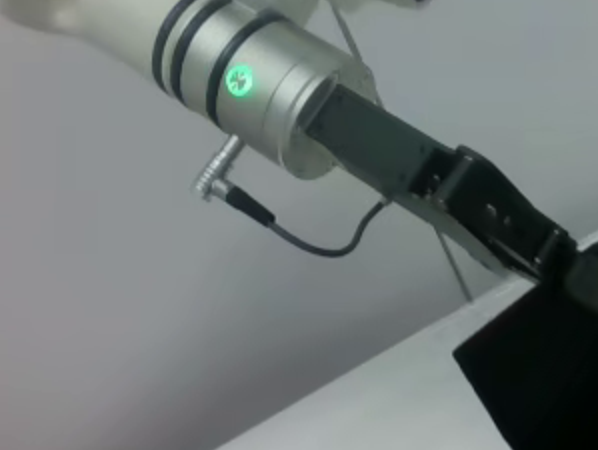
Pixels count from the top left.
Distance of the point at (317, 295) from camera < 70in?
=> yes
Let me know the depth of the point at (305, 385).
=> 36.3in
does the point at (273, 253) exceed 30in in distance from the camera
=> yes
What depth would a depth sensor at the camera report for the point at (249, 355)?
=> 35.8in
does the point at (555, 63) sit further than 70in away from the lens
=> no
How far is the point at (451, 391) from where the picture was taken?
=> 28.8in
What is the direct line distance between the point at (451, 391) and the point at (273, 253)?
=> 8.7in
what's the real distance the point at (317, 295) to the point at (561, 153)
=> 8.8in
